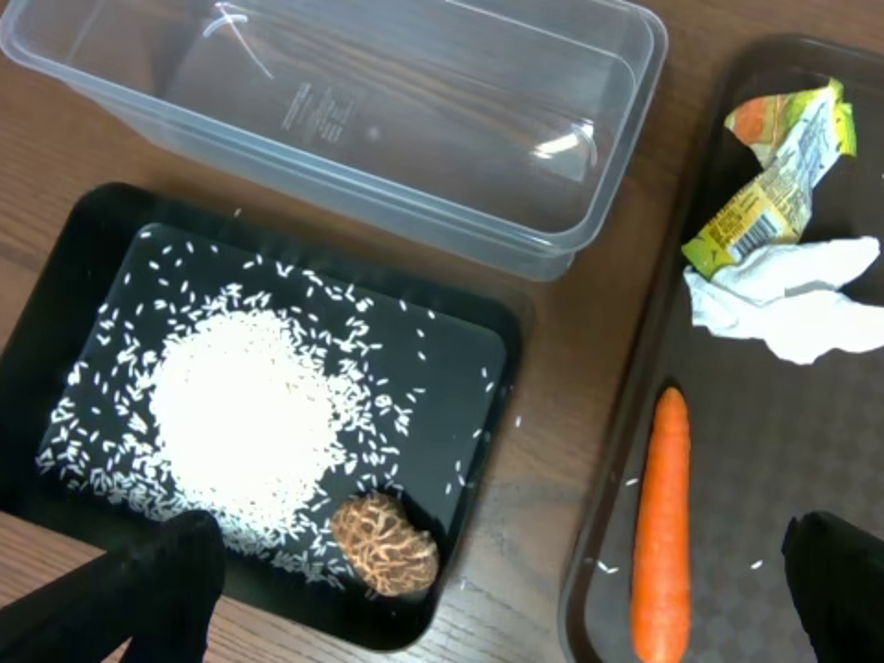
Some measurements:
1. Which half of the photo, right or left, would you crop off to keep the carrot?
left
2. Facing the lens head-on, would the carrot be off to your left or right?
left
